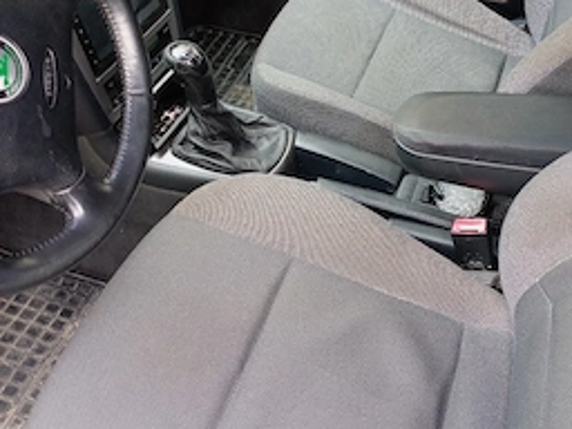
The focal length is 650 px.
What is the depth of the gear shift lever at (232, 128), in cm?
97.0
